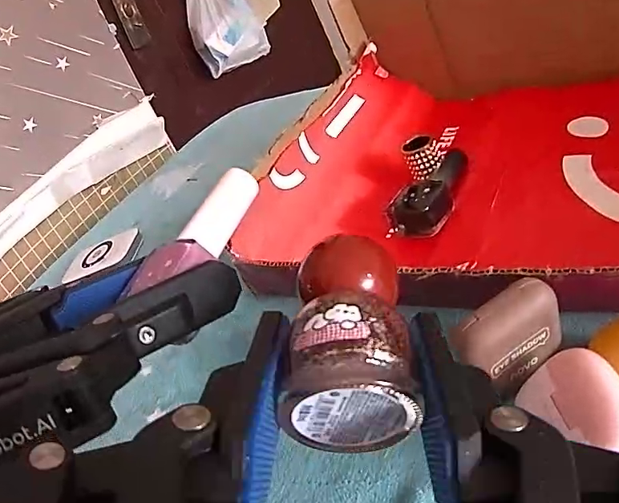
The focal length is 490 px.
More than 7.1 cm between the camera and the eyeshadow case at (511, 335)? Yes.
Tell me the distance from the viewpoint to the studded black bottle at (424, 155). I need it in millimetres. Approx. 329 mm.
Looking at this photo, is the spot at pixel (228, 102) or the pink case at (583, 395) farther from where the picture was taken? The spot at pixel (228, 102).
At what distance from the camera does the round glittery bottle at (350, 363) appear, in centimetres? Approx. 9.3 cm.
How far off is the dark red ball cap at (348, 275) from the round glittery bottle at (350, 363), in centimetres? Approx. 3.1 cm.
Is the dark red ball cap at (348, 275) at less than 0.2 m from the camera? Yes.
